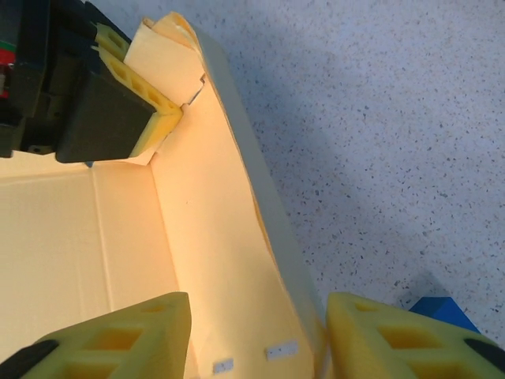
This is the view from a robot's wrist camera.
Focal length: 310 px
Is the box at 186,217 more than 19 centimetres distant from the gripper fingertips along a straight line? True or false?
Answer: False.
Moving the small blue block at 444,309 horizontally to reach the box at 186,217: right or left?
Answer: Left.
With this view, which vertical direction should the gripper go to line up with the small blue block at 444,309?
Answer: Down.
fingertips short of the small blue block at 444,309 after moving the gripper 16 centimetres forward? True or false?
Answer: False.
